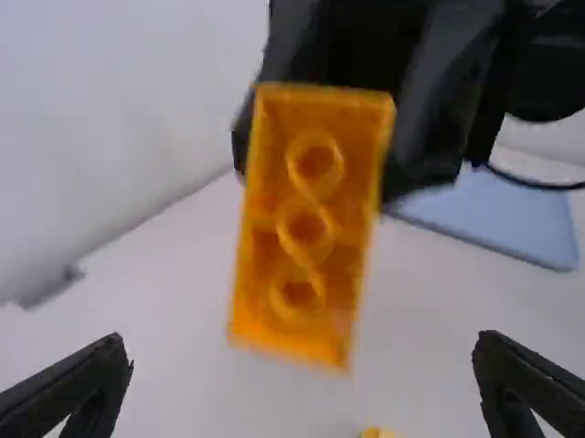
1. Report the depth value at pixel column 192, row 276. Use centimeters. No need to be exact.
approximately 42 centimeters
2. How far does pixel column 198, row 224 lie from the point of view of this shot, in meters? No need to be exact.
approximately 0.51 meters
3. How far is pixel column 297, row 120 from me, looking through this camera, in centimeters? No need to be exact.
approximately 8 centimeters
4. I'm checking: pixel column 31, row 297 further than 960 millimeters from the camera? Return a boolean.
false
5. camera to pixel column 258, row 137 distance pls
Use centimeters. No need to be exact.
approximately 8 centimeters
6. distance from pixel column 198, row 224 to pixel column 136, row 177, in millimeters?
approximately 106 millimeters
